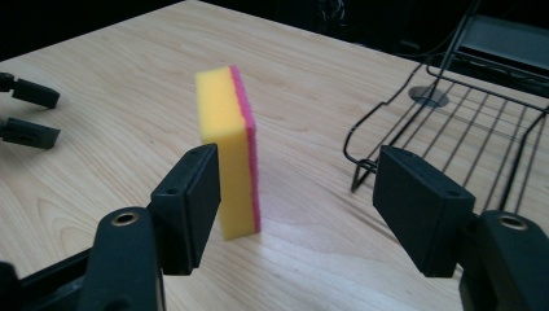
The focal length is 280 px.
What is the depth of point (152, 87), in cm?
37.8
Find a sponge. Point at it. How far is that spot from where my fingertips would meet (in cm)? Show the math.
Where the fingertips would meet: pixel (296, 171), depth ≈ 11.2 cm
Sponge: pixel (227, 123), depth ≈ 14.9 cm
Ahead = object depth − fingertip depth = 14.9 − 11.2 = 3.7 cm
Right of the fingertips ≈ -3.4 cm
Down from the fingertips ≈ -2.3 cm
Distance = √(ahead² + right² + down²) = √(3.7² + (-3.4)² + (-2.3)²) = 5.5 cm
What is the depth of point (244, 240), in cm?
21.9
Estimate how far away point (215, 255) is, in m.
0.211
